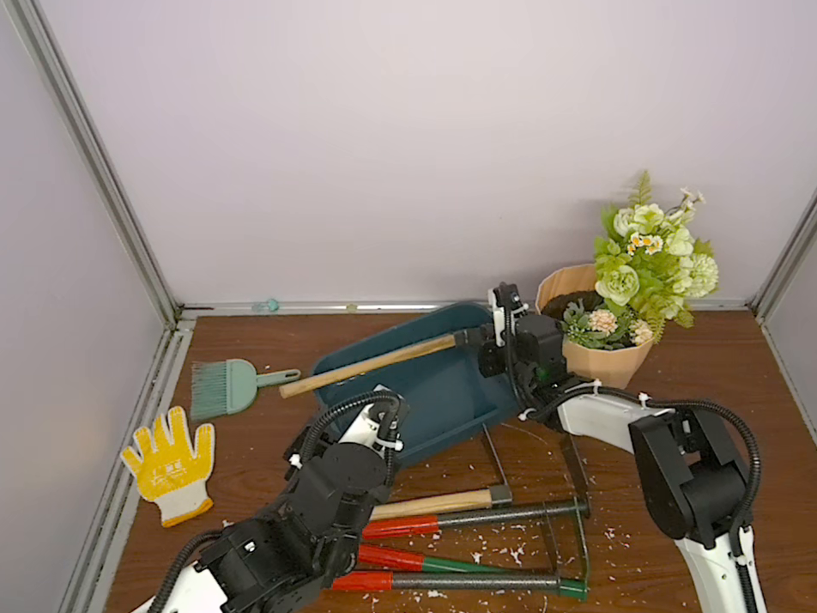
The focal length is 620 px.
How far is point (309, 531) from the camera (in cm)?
52.7
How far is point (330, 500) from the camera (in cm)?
50.6
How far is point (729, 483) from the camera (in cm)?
62.6
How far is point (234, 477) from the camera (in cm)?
100.8
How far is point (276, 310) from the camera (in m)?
1.28
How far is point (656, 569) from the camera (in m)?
0.90
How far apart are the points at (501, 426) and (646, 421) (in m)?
0.41
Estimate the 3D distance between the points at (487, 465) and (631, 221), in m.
0.43
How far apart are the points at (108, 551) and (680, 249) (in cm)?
95.8
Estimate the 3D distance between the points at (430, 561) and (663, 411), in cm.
40.6
